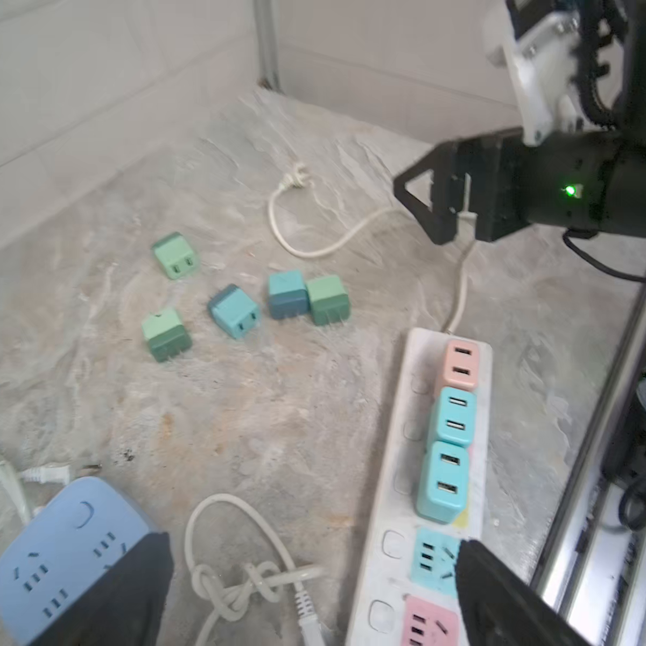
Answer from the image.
Q: Counting items across the picture from one side, which side, left or right, should you count from for the blue cube socket to be counted before the white power strip?
A: left
Q: Scanning the photo bottom row first and moving up, which gets encountered earlier, the blue cube socket or the white power strip?
A: the blue cube socket
Q: Suppose the blue cube socket stays put and the gripper edges left from the camera's view. Does the gap between them shrink?
A: yes
Q: Suppose the gripper picks items starting from the bottom of the frame and working up. Which of the white power strip or the blue cube socket does it pick second?
A: the white power strip
Q: Would you disagree or agree with calling it a mistake to say the white power strip is right of the gripper from the camera's view?
A: disagree
